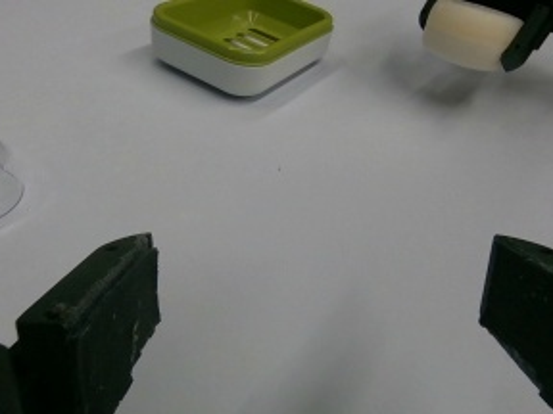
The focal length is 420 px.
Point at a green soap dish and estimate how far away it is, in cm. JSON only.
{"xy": [206, 43], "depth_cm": 27.1}
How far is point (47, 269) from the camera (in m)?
0.174
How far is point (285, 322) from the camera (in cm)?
17.8
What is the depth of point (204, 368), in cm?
15.8
